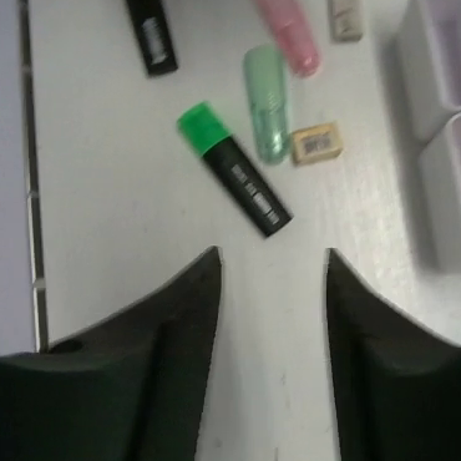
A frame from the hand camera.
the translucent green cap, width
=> 1.0 inches
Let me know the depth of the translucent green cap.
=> 13.4 inches
